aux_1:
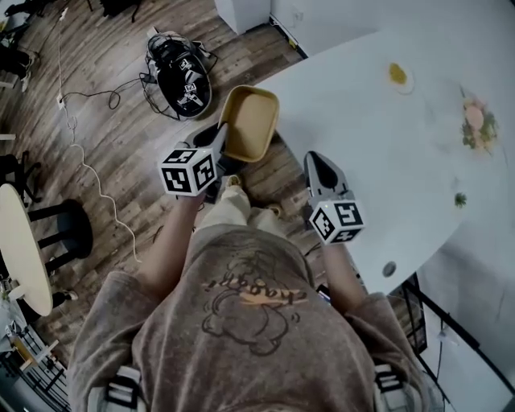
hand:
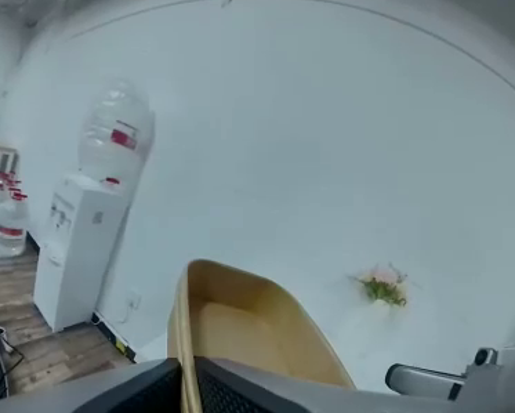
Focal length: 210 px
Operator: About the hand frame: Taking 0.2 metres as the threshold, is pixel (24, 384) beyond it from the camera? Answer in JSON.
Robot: {"answer": true}
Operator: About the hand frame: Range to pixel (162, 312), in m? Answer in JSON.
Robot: {"answer_m": 0.834}
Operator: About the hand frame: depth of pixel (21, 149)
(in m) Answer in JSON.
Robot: {"answer_m": 1.386}
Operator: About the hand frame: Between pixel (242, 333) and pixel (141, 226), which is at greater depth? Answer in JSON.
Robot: {"answer": "pixel (141, 226)"}
